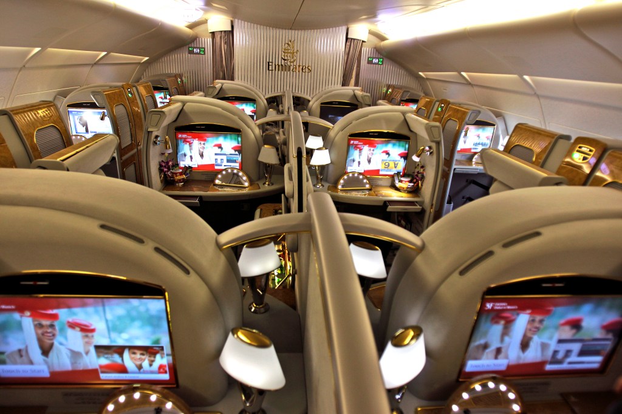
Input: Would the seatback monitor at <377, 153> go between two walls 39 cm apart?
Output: no
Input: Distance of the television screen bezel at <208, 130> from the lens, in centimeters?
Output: Maybe 343.7 cm.
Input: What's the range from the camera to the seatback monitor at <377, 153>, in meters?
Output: Roughly 3.567 m from the viewpoint.
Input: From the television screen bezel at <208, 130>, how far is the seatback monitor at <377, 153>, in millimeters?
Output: Straight line: 1440 mm.
